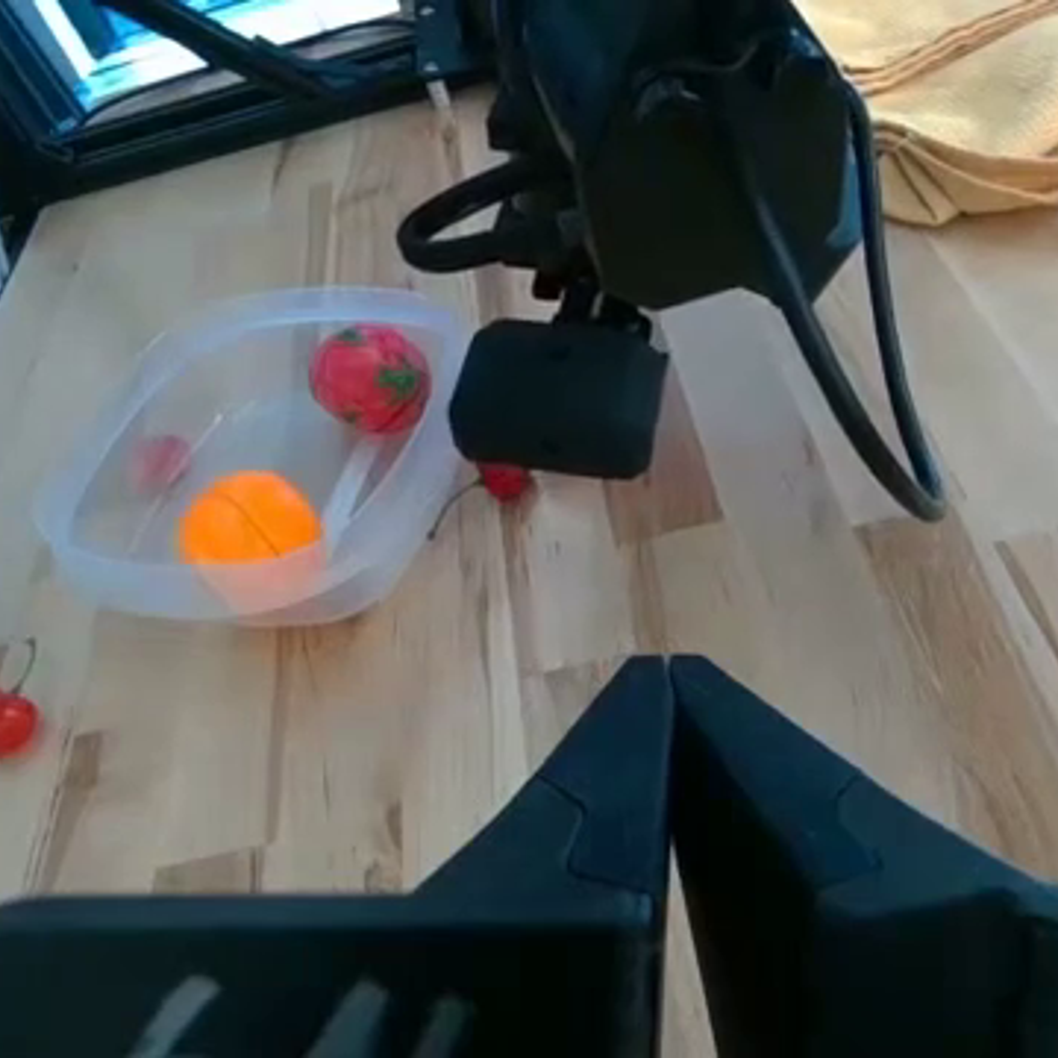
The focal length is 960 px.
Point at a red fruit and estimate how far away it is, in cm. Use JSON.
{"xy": [368, 377], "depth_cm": 41.9}
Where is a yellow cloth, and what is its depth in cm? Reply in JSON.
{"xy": [994, 77], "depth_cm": 51.8}
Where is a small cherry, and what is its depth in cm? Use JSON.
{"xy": [1, 715], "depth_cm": 36.2}
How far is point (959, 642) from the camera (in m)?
0.32
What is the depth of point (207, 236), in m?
0.61
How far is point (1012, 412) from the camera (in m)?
0.38
